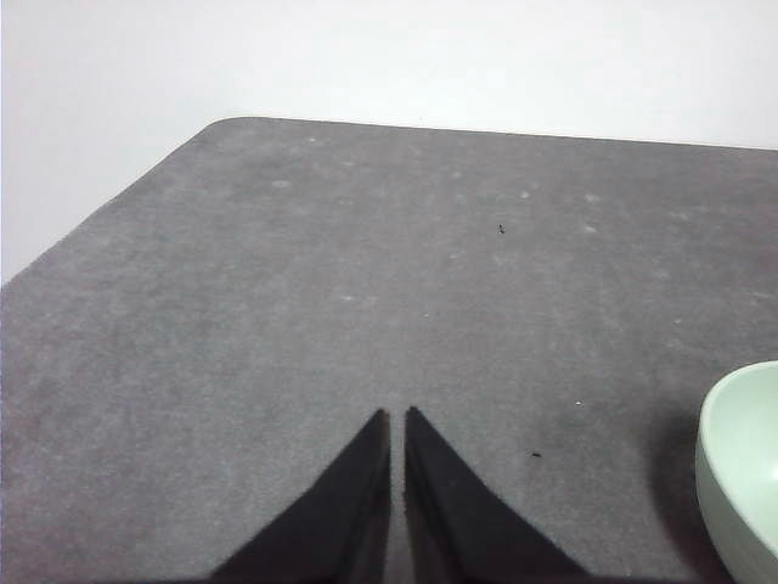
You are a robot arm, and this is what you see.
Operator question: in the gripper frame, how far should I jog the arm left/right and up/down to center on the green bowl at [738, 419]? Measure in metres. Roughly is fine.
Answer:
0.15 to the right, 0.07 down
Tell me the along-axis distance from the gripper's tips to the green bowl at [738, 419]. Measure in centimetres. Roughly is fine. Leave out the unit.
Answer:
10
